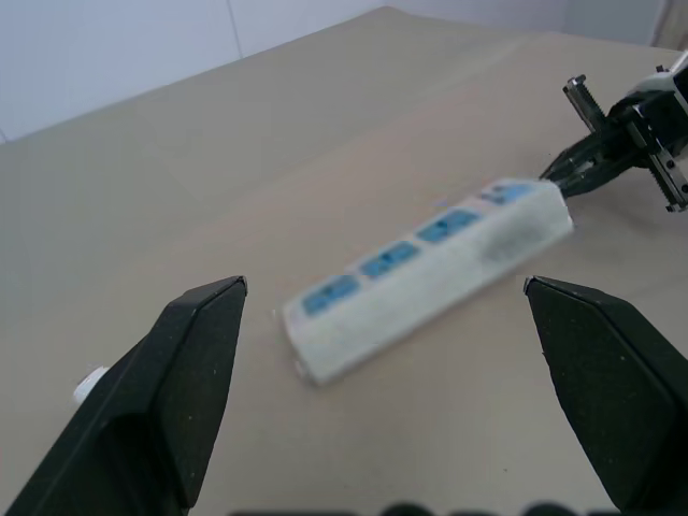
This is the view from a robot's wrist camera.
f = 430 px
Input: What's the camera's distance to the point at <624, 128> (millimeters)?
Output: 280 millimeters
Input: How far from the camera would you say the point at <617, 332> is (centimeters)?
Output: 7.1 centimeters
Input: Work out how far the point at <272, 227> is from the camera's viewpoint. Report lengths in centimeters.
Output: 37.5 centimeters
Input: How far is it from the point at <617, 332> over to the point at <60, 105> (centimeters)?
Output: 73.9 centimeters
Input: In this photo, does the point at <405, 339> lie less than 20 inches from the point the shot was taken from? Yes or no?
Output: yes
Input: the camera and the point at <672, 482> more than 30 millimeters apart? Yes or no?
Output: yes
